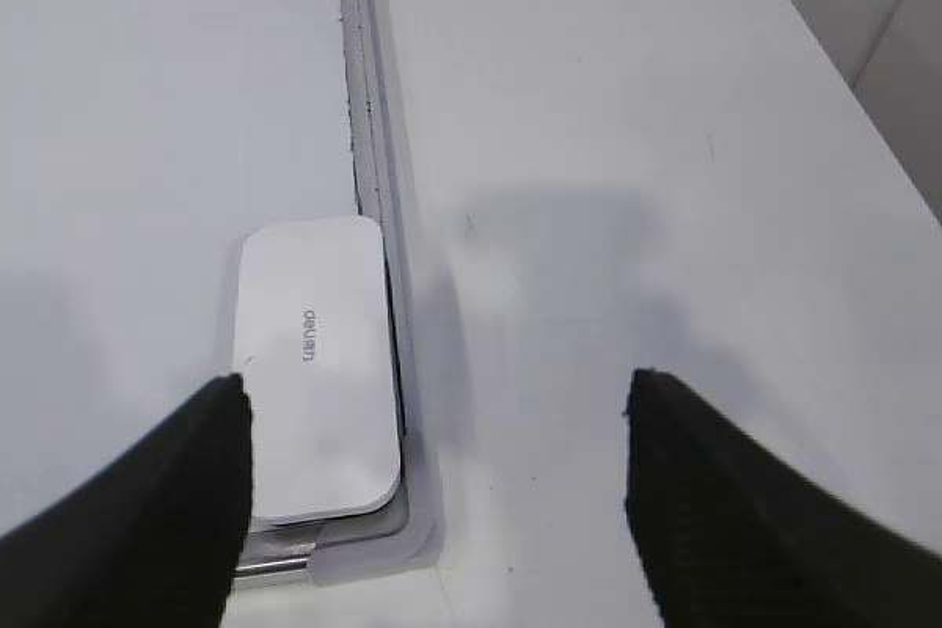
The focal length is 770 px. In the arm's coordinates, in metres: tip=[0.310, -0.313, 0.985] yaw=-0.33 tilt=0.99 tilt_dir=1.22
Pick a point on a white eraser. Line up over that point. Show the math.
White eraser: pixel (317, 365)
Where the gripper would land: (418, 609)
Error right in the picture ~ -0.037 m
Error up in the picture ~ 0.078 m
Picture right, in the arm's axes = (cos(yaw), sin(yaw)) = (cos(-0.33), sin(-0.33)) = (0.946, -0.324)
Picture up, in the arm's axes = (-sin(yaw), cos(yaw)) = (0.324, 0.946)
Move = error right * picture right + error up * picture up = -0.037 * (0.946, -0.324) + 0.078 * (0.324, 0.946) = (-0.010, 0.086) m
Target = tip + move = (0.310, -0.313) + (-0.010, 0.086) = (0.300, -0.227) m
Distance to move = sqrt((-0.010)**2 + 0.086**2) = 0.087 m
Lined up before moving (within 0.02 m)? 0.087 >= 0.02, so no
